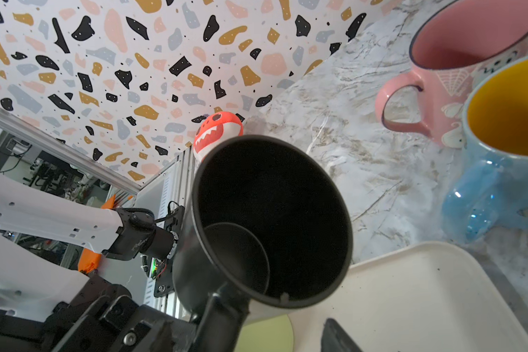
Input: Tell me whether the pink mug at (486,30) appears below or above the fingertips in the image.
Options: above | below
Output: above
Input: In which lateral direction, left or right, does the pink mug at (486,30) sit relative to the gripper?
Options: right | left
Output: right
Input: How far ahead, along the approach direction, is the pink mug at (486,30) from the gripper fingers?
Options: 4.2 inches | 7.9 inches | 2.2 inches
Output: 7.9 inches
